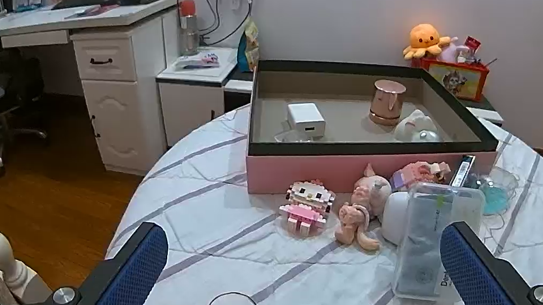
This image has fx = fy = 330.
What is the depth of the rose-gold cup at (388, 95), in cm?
46.9
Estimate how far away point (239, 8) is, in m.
1.458
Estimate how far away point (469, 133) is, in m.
0.385
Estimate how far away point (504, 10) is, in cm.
131.7
